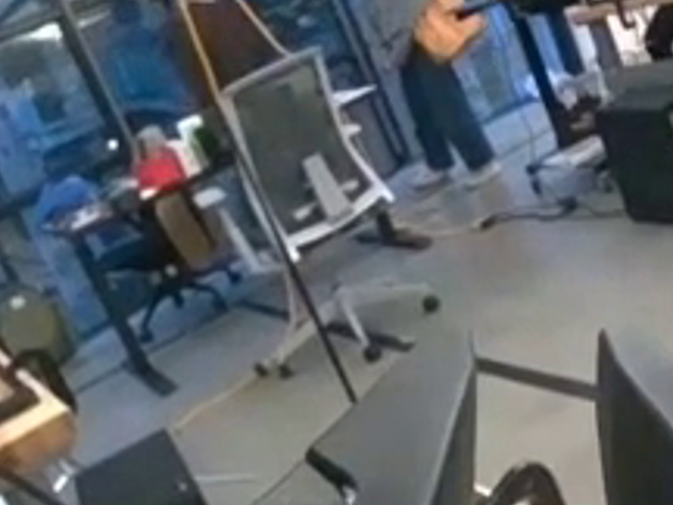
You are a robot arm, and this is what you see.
1. Find the distance between the spot at x=147, y=229 and the camera.
4.95 m
2. So how far away from us is the spot at x=593, y=360 in this picture?
3.03 m
3. From the camera, how far is the spot at x=643, y=38?
4.08 m
4. Depth to the spot at x=188, y=481, please.
2.18 m
